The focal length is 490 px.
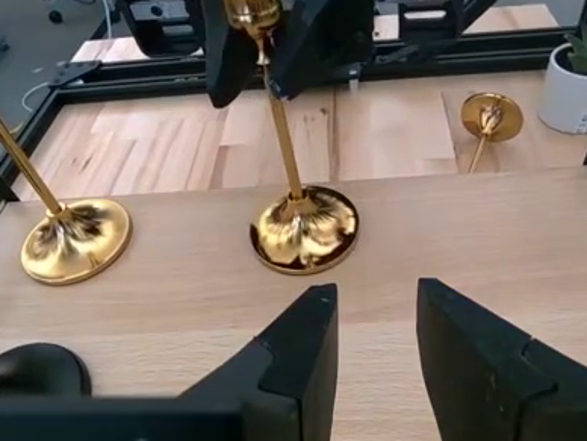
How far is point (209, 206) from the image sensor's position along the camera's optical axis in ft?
1.080

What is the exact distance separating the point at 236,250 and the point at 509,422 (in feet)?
0.810

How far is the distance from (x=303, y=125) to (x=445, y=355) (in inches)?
21.66

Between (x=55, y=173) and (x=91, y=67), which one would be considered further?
(x=91, y=67)

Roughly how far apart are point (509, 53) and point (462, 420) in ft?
2.191

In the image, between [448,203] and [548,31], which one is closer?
[448,203]

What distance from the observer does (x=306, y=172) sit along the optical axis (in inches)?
21.93

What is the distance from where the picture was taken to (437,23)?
25.8 centimetres

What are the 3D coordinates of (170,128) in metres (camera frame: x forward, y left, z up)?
(0.651, 0.158, 0.120)

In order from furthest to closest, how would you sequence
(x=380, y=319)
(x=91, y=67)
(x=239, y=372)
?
1. (x=91, y=67)
2. (x=380, y=319)
3. (x=239, y=372)

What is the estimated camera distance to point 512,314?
0.242 m

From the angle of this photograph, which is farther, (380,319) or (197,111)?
(197,111)

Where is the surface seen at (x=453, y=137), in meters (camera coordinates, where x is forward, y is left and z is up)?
(0.562, -0.188, 0.098)

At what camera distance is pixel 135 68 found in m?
0.736

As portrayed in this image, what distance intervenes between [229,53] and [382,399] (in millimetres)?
171

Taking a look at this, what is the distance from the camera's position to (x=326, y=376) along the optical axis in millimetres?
82

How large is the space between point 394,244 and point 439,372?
0.201m

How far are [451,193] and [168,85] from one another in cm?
50.8

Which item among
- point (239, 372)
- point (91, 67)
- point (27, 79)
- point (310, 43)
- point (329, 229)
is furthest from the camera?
point (27, 79)

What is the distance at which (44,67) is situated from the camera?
2.670m

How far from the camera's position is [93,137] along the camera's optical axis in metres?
0.660

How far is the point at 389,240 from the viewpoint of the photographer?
287 mm

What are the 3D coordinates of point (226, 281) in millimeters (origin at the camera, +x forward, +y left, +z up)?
(285, 38, -35)
